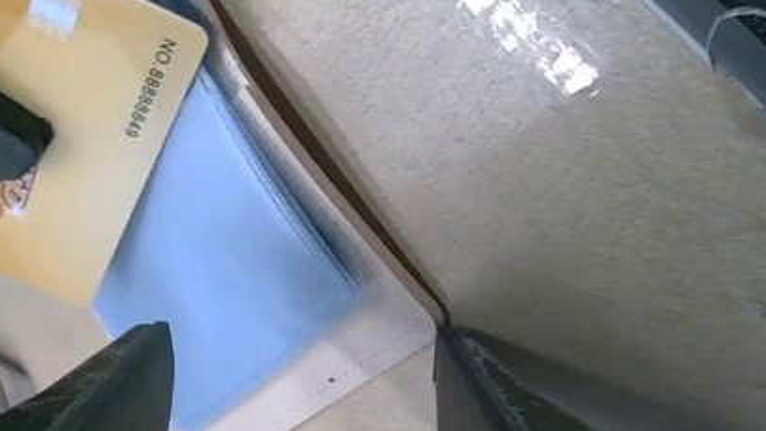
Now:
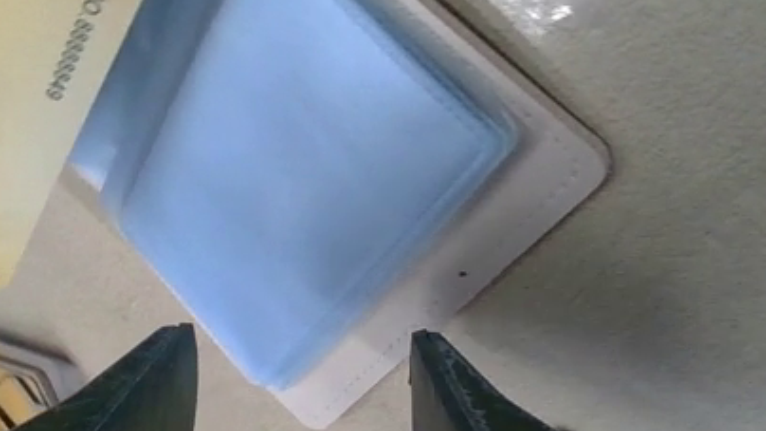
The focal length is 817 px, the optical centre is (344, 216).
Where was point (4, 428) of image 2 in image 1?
out of view
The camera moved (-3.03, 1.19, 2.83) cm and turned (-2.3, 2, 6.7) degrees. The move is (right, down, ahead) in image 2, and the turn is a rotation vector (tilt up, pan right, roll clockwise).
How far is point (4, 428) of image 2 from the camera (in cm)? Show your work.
In image 1: out of view, so can't triangulate
Depth ≈ 27.1 cm
